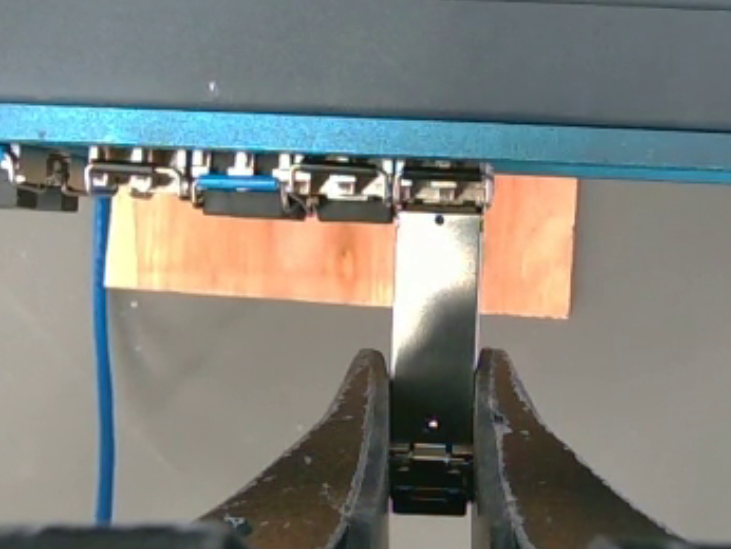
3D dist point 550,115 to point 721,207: 33.1 cm
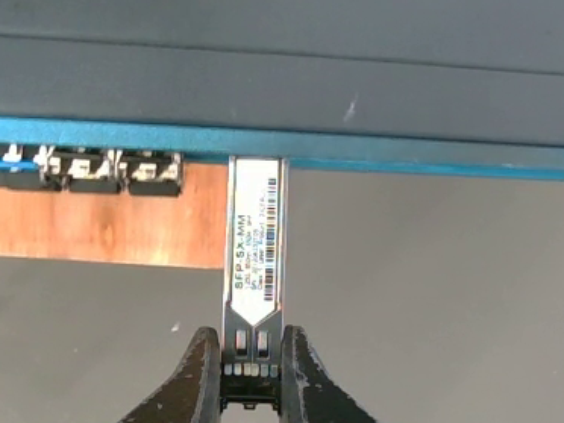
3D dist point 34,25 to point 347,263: 34.1 cm
